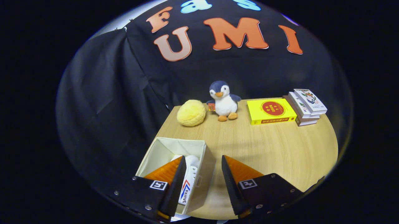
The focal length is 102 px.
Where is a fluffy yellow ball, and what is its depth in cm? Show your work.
Location: (191, 112)
Edge pixels: (179, 110), (205, 116)
Span in the image = √((205 − 179)² + (116 − 110)²) = 27 px
Actual span ≈ 14.8 cm
Depth = focal length × actual span / span in the image = 102 × 14.8 / 27 = 55.9 cm
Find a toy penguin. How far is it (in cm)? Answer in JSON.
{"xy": [223, 101], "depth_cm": 50.2}
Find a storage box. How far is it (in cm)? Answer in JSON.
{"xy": [162, 146], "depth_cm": 34.2}
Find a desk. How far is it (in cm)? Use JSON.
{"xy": [280, 149], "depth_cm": 31.0}
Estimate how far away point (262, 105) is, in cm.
50.5
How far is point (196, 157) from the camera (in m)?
0.361
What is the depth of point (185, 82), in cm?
80.8
